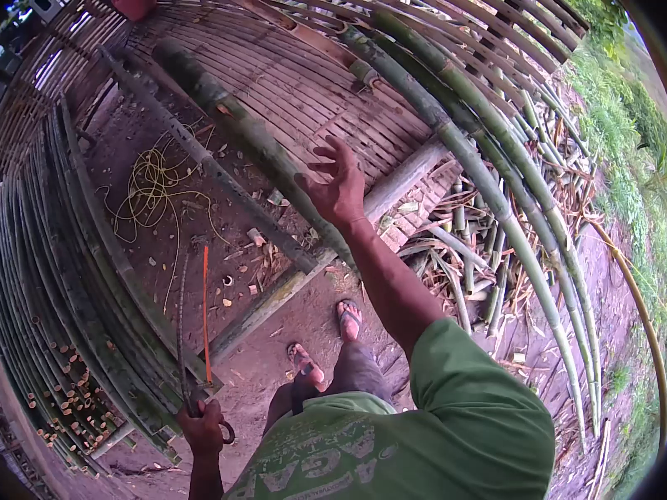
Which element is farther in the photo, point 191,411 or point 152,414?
point 152,414

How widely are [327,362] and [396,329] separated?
100.8 centimetres

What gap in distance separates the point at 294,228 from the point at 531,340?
5.460 feet

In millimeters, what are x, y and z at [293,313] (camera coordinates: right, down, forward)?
(-200, 320, 1247)

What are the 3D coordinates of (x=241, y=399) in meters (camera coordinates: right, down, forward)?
(-0.491, 0.820, 1.167)

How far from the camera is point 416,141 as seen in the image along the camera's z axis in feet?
2.20

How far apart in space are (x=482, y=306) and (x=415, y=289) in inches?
46.11

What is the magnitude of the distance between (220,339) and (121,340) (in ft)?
1.31

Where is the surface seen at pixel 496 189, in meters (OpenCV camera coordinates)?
(0.438, -0.159, 0.573)

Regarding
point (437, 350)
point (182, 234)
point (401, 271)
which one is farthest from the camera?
point (182, 234)

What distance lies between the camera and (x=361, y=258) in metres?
0.37

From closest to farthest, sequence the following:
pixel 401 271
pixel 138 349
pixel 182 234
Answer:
1. pixel 401 271
2. pixel 138 349
3. pixel 182 234

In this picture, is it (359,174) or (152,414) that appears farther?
(152,414)

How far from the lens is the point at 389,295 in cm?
34.6

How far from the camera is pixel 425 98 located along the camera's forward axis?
1.698 feet

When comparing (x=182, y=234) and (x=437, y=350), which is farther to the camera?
(x=182, y=234)

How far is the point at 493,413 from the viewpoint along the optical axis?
154 millimetres

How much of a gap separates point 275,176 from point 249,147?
7.8 cm

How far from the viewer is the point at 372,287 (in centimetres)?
36.9

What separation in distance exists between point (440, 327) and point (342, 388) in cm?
38.5

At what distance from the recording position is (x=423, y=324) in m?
0.33

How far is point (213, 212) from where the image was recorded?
1.24 m

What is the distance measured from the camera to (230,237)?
4.078 ft
